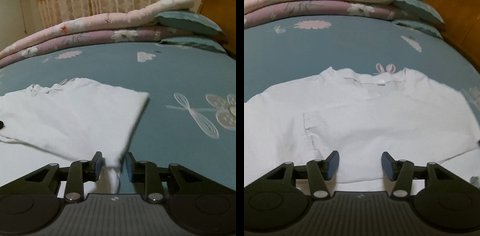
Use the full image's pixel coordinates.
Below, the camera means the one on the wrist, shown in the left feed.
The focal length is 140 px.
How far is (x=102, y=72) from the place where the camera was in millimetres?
383

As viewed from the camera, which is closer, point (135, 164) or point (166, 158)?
point (135, 164)

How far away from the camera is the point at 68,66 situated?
480 mm

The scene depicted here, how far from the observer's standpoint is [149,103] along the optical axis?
0.253 meters

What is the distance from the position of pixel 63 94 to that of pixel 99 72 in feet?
0.458

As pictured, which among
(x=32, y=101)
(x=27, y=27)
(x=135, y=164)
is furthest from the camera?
(x=27, y=27)

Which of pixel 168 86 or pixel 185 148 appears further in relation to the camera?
pixel 168 86

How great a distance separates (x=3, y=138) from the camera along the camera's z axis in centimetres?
20.6

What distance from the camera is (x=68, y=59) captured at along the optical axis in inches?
22.26

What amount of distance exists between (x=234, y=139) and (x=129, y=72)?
0.304m

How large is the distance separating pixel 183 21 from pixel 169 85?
0.617 meters

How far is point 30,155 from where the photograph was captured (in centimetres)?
17.6

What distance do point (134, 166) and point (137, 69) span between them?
13.22 inches

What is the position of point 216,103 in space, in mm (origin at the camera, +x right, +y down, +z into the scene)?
(210, -34, 244)

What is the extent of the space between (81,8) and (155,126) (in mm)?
2471

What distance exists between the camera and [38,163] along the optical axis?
0.165m

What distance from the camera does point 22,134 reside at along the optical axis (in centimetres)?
20.5

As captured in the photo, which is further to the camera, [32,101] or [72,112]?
[32,101]

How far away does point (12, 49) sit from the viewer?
90.4 cm

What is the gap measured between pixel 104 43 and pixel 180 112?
2.488 ft

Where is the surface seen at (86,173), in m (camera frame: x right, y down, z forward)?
(-0.022, 0.039, 0.091)

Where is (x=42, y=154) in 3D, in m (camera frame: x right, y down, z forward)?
(-0.109, 0.052, 0.177)

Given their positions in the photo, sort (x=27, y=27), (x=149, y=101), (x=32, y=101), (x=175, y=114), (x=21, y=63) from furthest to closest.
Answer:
(x=27, y=27), (x=21, y=63), (x=32, y=101), (x=149, y=101), (x=175, y=114)
